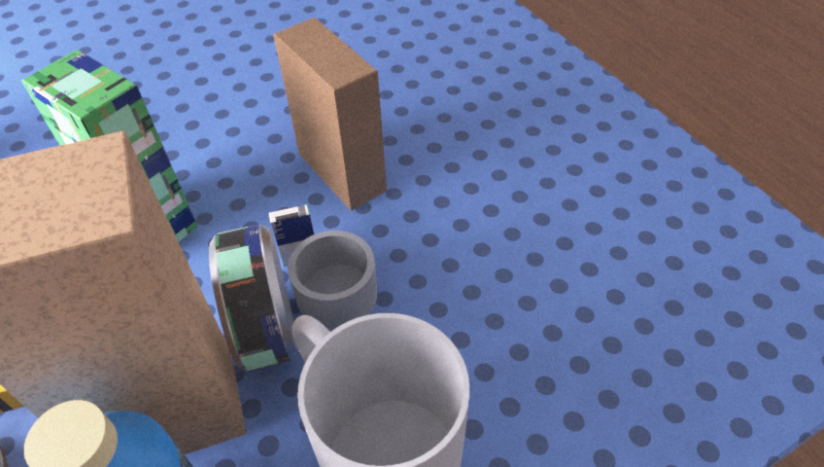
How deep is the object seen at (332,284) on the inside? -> ~3 centimeters
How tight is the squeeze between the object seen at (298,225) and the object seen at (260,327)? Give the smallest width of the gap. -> ~1 centimeter
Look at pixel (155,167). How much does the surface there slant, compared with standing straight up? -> ~0 degrees
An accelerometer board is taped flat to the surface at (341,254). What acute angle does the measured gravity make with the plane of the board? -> ~1 degree
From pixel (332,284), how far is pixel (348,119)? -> ~11 centimeters
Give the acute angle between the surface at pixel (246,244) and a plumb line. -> ~81 degrees
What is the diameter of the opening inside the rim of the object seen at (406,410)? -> ~7 centimeters
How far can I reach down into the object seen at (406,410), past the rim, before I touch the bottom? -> ~9 centimeters
